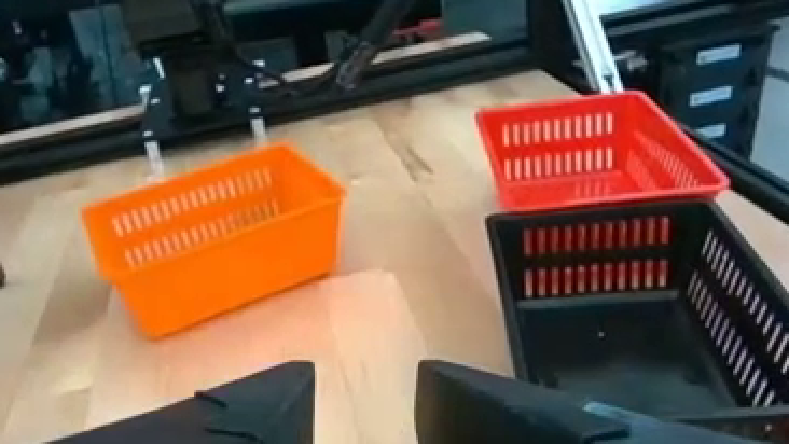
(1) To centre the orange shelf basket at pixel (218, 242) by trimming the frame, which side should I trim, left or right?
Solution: right
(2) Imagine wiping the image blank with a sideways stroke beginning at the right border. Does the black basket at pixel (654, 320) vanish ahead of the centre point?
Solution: yes
